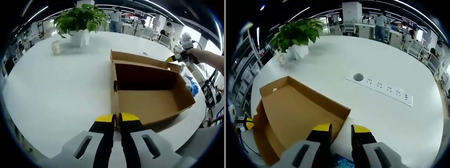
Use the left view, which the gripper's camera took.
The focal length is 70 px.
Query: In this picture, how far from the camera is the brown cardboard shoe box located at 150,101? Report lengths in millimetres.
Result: 226 mm
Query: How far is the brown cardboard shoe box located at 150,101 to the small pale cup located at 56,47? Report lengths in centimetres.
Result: 57.4 cm
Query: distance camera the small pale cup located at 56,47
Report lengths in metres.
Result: 0.319 m
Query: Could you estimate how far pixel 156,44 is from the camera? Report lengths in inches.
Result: 32.1 in
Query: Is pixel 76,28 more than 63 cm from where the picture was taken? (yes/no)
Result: no
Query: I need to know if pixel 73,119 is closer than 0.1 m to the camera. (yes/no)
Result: no
